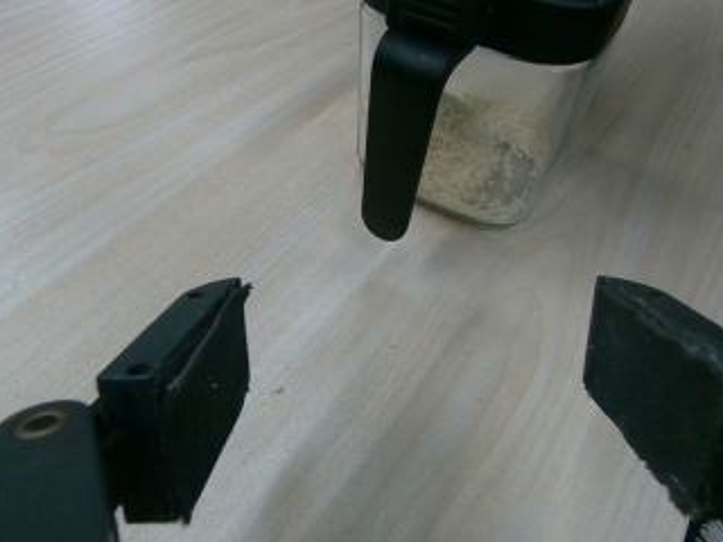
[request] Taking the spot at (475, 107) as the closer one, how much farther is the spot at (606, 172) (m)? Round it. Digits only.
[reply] 0.06
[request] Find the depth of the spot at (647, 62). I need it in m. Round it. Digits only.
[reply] 0.25
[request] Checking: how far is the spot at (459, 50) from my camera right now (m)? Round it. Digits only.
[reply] 0.12
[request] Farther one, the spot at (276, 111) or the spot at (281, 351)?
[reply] spot at (276, 111)
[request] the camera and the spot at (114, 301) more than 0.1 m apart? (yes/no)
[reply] Yes
